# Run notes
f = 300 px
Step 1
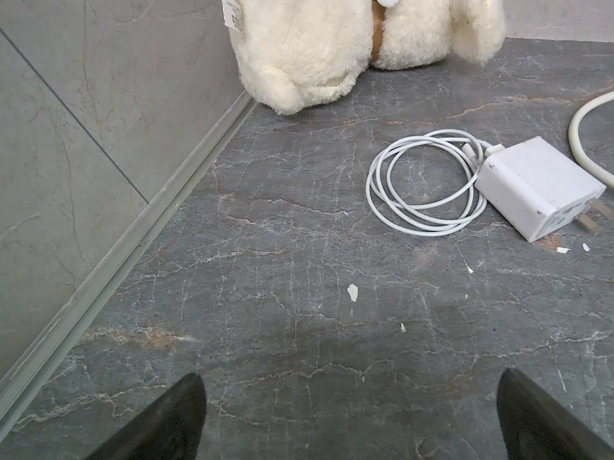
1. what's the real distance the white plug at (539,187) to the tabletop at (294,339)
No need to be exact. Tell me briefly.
Estimated: 162 millimeters.
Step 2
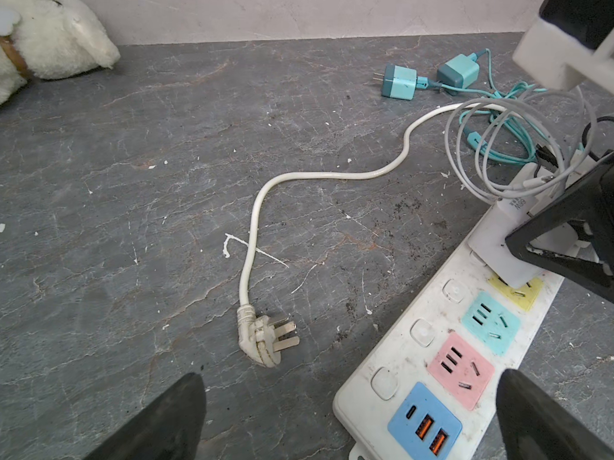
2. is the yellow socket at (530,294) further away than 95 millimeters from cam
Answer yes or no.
Yes
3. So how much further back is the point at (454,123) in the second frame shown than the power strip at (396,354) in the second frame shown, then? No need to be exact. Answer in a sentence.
The point at (454,123) in the second frame shown is 179 millimeters farther back.
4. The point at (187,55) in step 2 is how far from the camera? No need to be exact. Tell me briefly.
Around 488 millimeters.
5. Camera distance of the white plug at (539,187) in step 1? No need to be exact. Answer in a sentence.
It's 155 millimeters away.
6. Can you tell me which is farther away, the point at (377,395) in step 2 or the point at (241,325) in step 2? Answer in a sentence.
The point at (241,325) in step 2 is deeper.
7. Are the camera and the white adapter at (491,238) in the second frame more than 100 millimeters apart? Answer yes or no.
Yes
